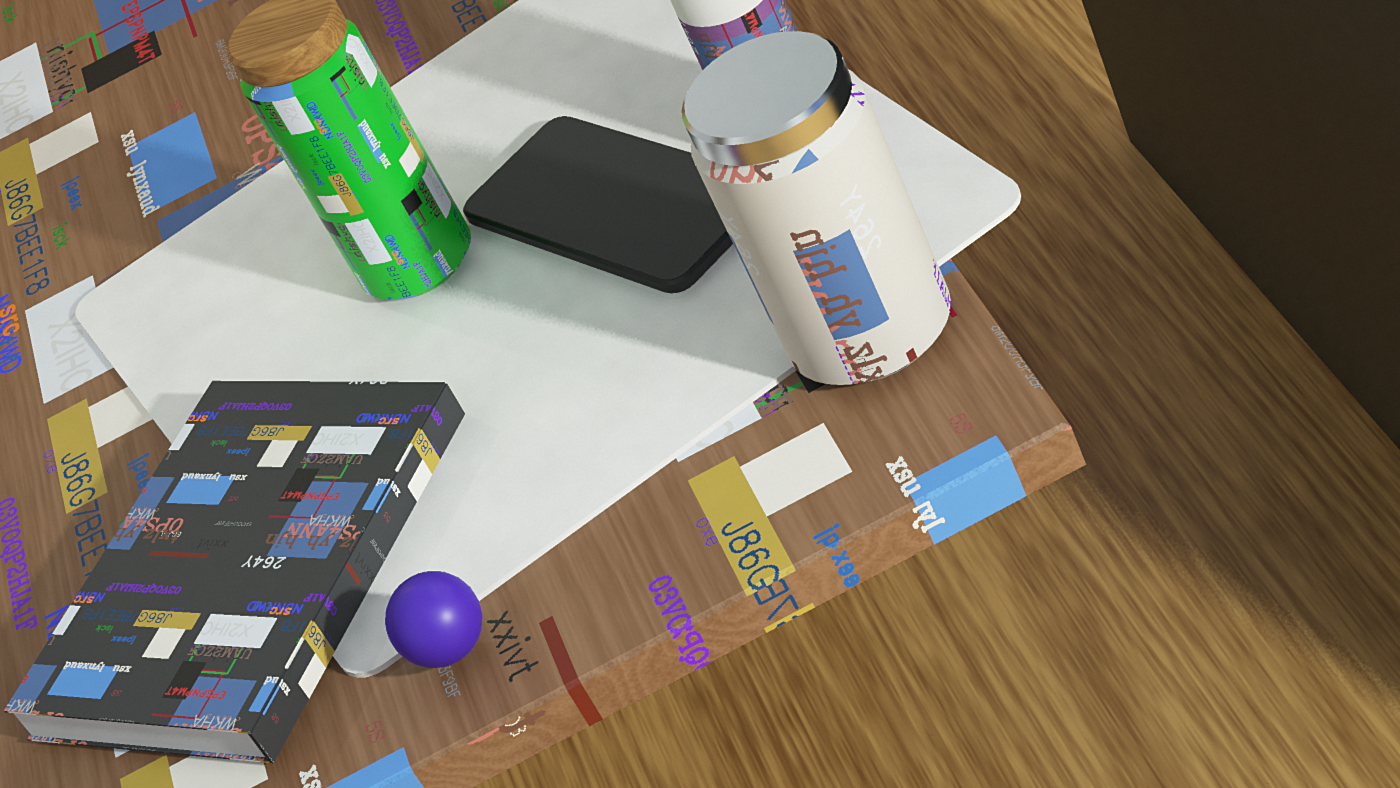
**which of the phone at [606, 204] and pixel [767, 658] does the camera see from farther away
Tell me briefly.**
The more distant is pixel [767, 658].

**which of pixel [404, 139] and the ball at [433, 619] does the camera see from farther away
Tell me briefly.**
The more distant is pixel [404, 139].

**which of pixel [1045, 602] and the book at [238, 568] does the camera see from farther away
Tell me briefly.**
The more distant is pixel [1045, 602].

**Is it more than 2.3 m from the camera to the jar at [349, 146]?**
No.

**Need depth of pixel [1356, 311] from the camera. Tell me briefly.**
1.92 m from the camera.

